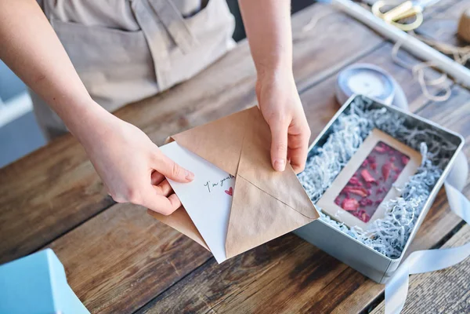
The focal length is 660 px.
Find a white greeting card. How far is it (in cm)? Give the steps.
Position in the image: (204, 196)
Edge pixels: (174, 141), (225, 257)
Apparent span = √((225 - 174)² + (257 - 141)²) = 127 px
Physical span ≈ 14.2 cm
Distance = focal length × physical span / apparent span = 660 × 14.2 / 127 = 73.8 cm
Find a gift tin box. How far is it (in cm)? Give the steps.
Position in the image: (353, 246)
Edge pixels: (345, 263), (416, 115)
Apparent span = √((416 - 345)² + (263 - 115)²) = 164 px
Physical span ≈ 18.4 cm
Distance = focal length × physical span / apparent span = 660 × 18.4 / 164 = 74.0 cm
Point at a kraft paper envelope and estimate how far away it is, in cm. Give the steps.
Position in the image: (253, 182)
Edge pixels: (214, 121), (273, 237)
Apparent span = √((273 - 214)² + (237 - 121)²) = 130 px
Physical span ≈ 14.6 cm
Distance = focal length × physical span / apparent span = 660 × 14.6 / 130 = 74.1 cm
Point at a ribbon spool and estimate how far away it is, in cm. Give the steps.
Position in the image: (370, 85)
Edge pixels: (338, 77), (404, 94)
Apparent span = √((404 - 338)² + (94 - 77)²) = 68 px
Physical span ≈ 9.6 cm
Distance = focal length × physical span / apparent span = 660 × 9.6 / 68 = 93.2 cm
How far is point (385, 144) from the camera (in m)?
0.861
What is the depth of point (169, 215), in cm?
72.8
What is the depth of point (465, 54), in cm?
99.6
